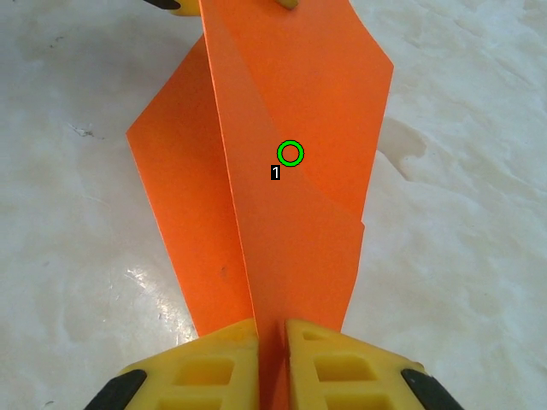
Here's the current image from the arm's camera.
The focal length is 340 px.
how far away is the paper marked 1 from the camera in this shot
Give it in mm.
129 millimetres.

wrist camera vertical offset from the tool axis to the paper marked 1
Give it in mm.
Up 35 millimetres.

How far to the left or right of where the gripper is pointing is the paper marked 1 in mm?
Right 6 millimetres.

